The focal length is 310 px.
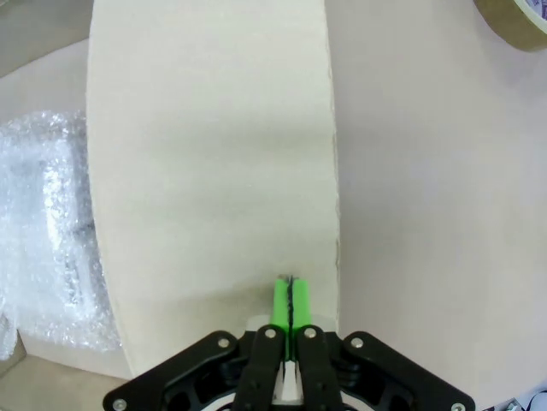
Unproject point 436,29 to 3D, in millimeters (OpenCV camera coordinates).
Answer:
(140, -159, 202)

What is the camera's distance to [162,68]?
0.400ft

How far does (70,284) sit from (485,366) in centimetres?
45.3

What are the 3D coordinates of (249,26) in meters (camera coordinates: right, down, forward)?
(-0.011, -0.086, 0.122)

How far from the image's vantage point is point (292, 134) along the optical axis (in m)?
0.132

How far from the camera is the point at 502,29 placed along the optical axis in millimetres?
187

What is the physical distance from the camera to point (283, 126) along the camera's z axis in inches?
5.17

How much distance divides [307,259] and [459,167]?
0.564 ft

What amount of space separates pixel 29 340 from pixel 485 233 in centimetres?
51.9

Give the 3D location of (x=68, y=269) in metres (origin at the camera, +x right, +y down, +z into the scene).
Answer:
(-0.200, 0.054, 0.248)

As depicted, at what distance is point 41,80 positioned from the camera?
217 mm

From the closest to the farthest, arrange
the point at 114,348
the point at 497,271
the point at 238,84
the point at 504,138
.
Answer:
the point at 238,84 → the point at 504,138 → the point at 497,271 → the point at 114,348

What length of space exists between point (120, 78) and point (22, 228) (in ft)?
0.791

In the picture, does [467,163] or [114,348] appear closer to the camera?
[467,163]

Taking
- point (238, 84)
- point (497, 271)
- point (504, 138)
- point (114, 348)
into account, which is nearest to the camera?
point (238, 84)

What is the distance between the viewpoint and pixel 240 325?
0.145 meters

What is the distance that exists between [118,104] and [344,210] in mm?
174

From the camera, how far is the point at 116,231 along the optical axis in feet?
0.432

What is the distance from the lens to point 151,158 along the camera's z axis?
5.06 inches

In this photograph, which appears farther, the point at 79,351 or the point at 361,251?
the point at 79,351

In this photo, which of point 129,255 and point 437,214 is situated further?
point 437,214

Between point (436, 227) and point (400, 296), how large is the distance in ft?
0.219

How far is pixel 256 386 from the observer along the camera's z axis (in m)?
0.078
